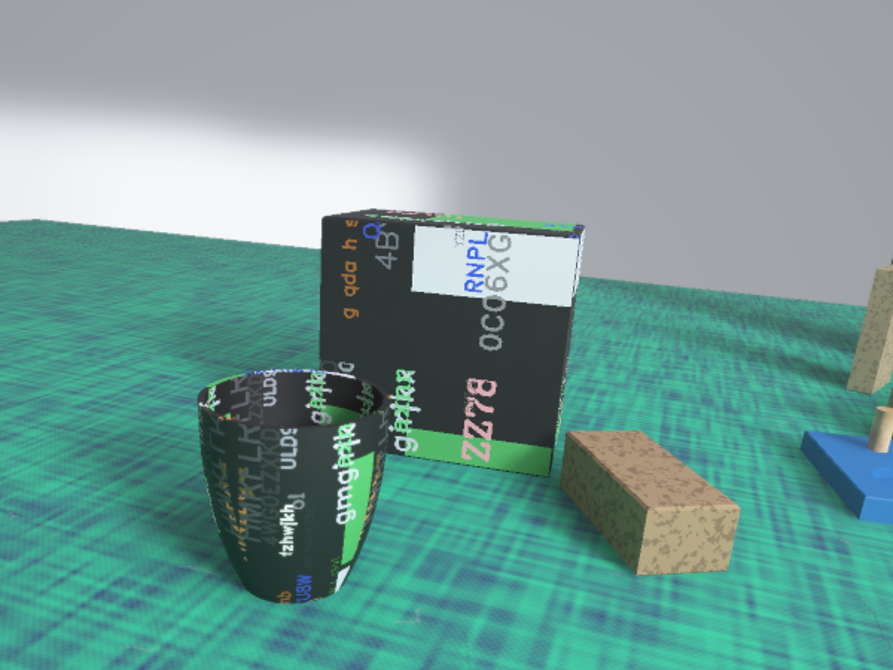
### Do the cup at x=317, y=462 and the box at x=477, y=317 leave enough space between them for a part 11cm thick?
no

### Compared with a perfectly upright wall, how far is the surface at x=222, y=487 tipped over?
6 degrees

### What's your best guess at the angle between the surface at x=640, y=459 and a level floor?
0 degrees

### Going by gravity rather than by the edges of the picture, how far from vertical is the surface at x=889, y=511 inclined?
0 degrees

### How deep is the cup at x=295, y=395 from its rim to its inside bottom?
4cm

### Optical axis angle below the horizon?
13 degrees

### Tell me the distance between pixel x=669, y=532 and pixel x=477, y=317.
9cm

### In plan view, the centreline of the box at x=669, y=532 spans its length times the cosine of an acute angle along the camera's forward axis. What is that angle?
14 degrees

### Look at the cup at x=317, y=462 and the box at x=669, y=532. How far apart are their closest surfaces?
7cm

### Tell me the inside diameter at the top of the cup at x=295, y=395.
4cm

